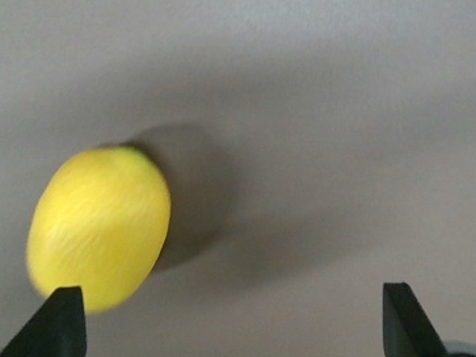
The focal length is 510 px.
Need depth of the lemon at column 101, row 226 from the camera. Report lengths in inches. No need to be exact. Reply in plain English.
The distance between the lens and the lemon at column 101, row 226 is 9 inches.
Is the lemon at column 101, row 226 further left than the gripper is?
Yep
